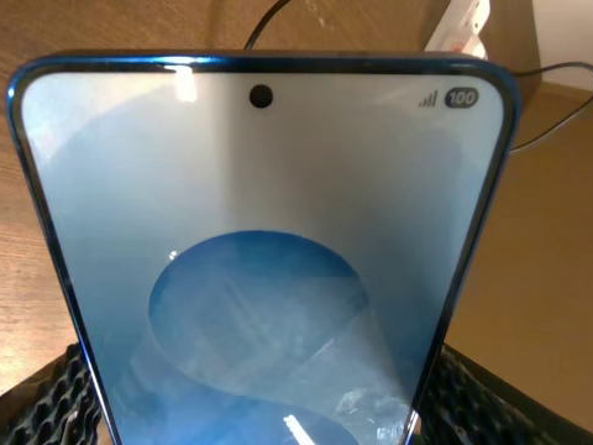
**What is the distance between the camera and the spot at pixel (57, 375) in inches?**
The camera is 2.9 inches from the spot at pixel (57, 375).

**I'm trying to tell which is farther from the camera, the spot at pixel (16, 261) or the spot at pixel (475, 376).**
The spot at pixel (16, 261) is deeper.

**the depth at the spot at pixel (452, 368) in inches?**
Looks like 3.3 inches.

